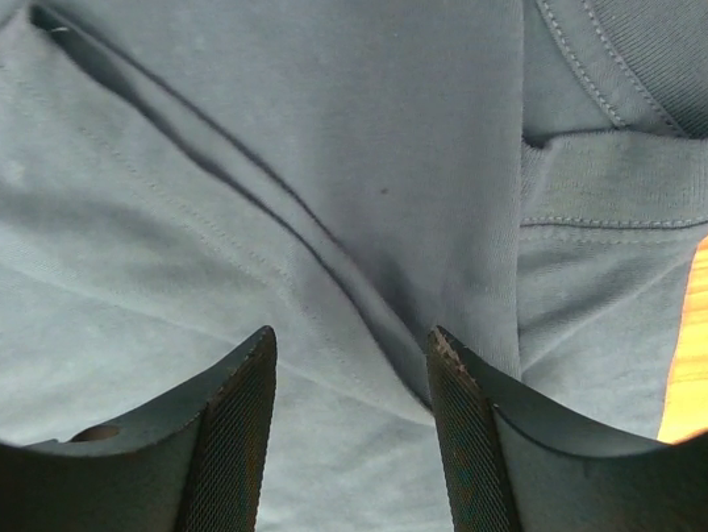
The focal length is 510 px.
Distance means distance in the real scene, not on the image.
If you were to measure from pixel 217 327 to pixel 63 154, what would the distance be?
7.1 cm

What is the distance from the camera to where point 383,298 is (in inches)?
5.80

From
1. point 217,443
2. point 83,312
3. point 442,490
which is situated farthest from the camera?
point 442,490

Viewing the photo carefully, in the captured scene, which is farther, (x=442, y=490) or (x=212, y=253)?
(x=442, y=490)

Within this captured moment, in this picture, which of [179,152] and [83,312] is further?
[83,312]

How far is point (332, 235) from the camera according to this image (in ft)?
0.507

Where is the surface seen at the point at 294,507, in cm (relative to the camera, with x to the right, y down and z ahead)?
(-2.6, 10.6, 22.2)

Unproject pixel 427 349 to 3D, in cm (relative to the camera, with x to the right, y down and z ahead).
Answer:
(2.3, 2.6, 16.1)

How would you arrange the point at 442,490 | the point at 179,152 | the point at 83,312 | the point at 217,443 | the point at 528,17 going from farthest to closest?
1. the point at 442,490
2. the point at 83,312
3. the point at 179,152
4. the point at 528,17
5. the point at 217,443

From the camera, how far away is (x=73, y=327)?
0.180 m

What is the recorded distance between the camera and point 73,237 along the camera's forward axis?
0.156m

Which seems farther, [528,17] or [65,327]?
[65,327]

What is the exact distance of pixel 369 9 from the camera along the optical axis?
12.4 centimetres

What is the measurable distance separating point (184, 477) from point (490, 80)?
0.113 meters

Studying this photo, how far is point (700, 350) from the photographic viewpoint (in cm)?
16.6

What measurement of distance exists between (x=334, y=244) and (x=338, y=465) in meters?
0.101

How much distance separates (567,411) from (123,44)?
135 mm

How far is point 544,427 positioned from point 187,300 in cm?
12.6

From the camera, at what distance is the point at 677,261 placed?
0.493 ft

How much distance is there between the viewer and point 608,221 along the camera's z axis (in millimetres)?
144

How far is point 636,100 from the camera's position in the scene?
130 millimetres

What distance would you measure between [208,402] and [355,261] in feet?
0.249

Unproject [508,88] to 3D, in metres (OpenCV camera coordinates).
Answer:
(0.040, -0.045, 0.130)
